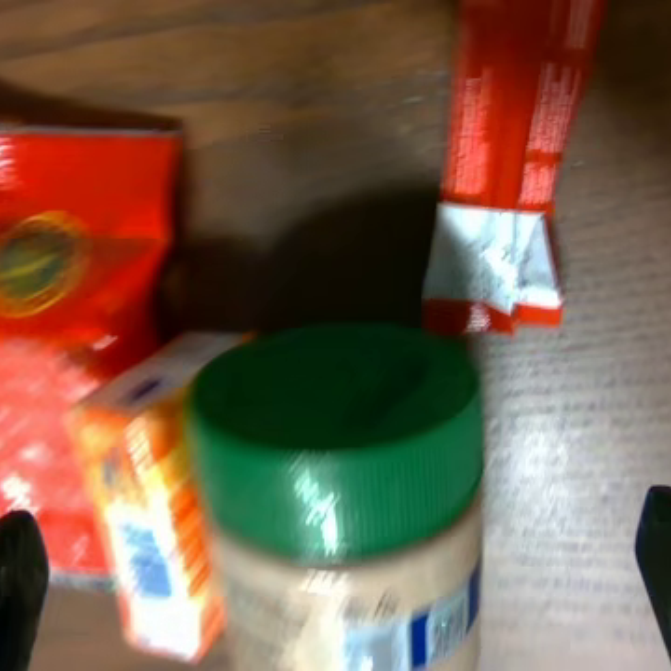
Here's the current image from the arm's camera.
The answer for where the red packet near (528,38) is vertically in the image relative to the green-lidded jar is up.
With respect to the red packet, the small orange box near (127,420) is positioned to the left in the frame.
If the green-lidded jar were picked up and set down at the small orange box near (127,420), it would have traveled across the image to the left.
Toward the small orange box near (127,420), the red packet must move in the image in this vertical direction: down.
